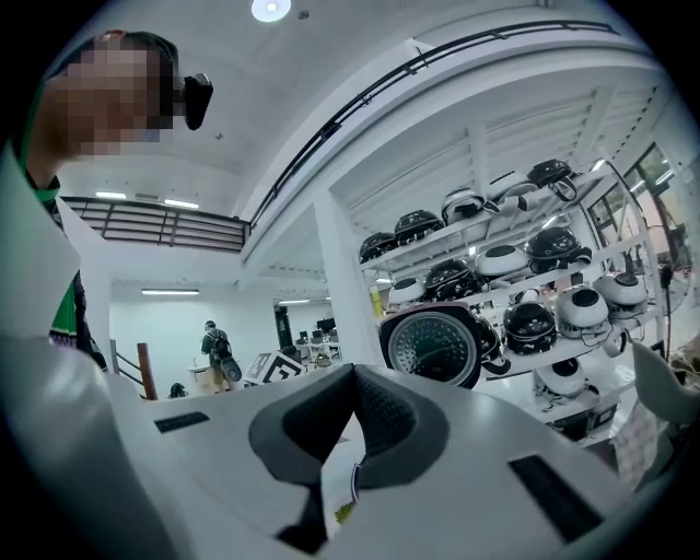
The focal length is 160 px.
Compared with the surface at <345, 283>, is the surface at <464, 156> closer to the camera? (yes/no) no
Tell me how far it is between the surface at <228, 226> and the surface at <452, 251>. 13.1 feet
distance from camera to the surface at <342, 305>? 4.1 feet
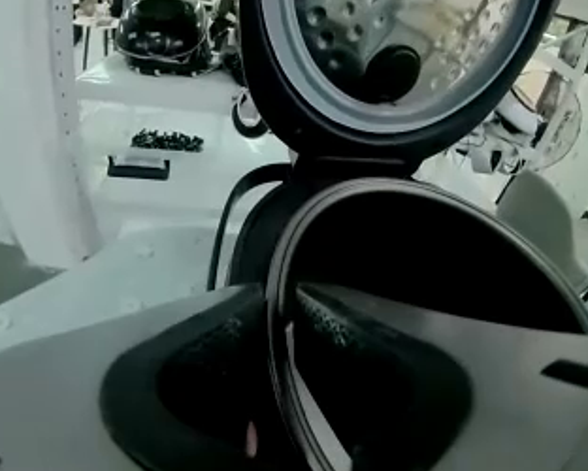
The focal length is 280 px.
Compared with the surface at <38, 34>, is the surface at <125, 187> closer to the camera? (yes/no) no
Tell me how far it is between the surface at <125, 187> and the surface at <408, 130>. 3.1 feet
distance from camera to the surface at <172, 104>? 2.3 feet
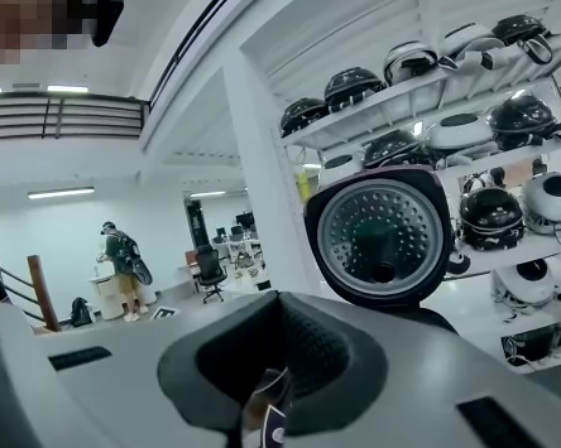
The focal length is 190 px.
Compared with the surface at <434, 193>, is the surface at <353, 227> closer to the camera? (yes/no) no
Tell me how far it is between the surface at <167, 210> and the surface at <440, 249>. 15.8 feet
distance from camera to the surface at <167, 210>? 13.5 feet
